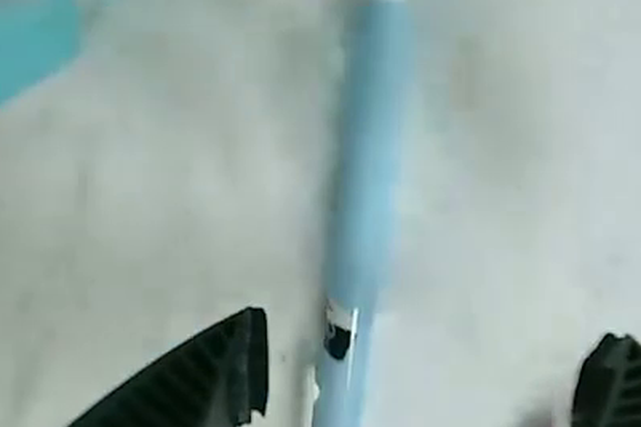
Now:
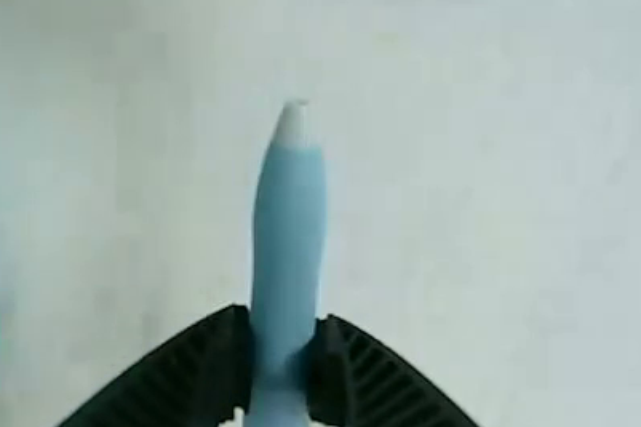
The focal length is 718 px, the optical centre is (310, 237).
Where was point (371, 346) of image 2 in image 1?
on the gripper
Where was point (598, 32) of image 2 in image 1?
out of view
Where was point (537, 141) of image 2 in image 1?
out of view
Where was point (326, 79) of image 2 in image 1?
out of view
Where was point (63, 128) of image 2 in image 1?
out of view
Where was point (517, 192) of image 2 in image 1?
out of view
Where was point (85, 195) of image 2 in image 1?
out of view
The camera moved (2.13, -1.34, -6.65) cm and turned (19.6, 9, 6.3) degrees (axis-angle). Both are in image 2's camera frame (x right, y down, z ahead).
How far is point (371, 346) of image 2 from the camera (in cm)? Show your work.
Same point in image 1: it moves with the camera, so can't triangulate
Depth ~ 12.4 cm
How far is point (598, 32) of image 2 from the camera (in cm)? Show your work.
Same point in image 1: out of view, so can't triangulate
Depth ~ 22.4 cm
